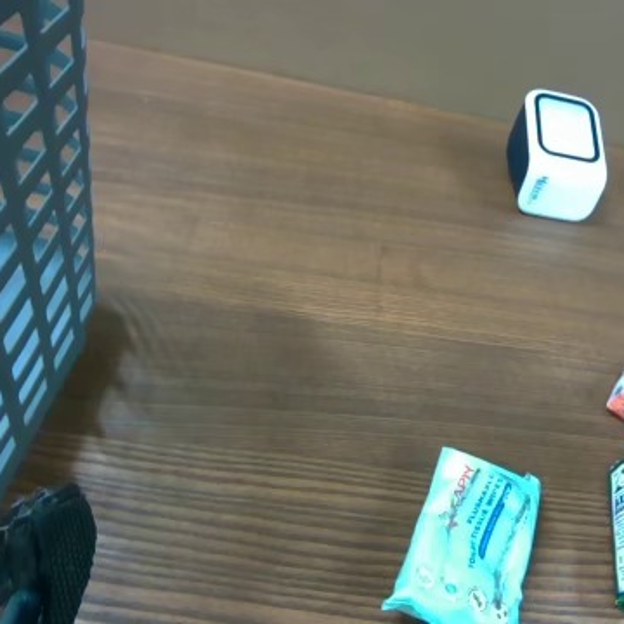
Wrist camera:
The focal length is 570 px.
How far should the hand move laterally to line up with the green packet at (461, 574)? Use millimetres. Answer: Roughly 43 millimetres right for the green packet at (461, 574).
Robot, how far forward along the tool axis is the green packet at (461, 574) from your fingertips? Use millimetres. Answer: I'd say 146 millimetres.
